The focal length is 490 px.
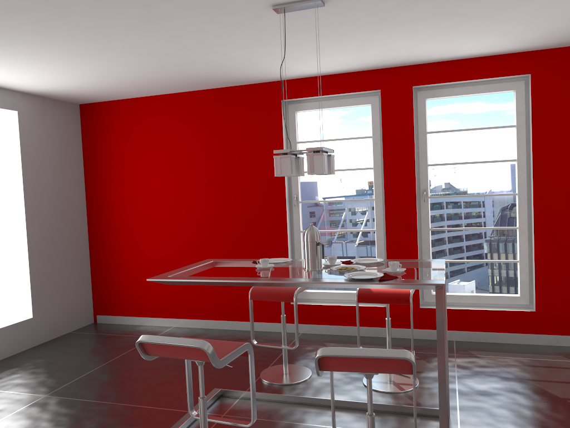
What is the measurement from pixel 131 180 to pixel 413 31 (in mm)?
3521

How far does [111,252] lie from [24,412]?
2492 mm

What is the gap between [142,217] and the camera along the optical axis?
5636 mm

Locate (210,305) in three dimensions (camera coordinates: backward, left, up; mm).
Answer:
(-5440, 825, -1009)

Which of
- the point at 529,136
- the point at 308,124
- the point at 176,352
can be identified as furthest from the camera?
the point at 308,124

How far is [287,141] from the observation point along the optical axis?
17.0 feet

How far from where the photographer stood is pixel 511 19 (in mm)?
3425

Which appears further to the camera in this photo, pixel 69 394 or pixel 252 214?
pixel 252 214

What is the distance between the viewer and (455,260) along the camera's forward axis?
473cm

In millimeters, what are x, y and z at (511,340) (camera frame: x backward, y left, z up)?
(-4489, -2058, -1147)

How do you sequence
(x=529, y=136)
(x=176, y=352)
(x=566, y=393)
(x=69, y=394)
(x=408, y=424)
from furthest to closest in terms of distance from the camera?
(x=529, y=136)
(x=69, y=394)
(x=566, y=393)
(x=408, y=424)
(x=176, y=352)

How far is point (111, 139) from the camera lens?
5700 mm

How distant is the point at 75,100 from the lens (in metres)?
5.55

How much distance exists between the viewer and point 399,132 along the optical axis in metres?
4.70

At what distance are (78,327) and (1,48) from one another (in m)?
3.31

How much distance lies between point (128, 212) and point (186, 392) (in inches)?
103

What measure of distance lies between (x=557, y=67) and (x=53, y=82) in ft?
15.0

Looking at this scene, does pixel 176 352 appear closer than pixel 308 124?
Yes

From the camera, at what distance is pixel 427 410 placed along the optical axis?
3.18 m

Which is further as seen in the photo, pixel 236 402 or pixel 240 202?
pixel 240 202

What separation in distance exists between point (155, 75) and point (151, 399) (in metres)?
2.81

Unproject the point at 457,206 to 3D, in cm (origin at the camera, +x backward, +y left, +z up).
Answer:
(-469, -164, 7)

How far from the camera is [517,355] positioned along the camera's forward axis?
4.19m
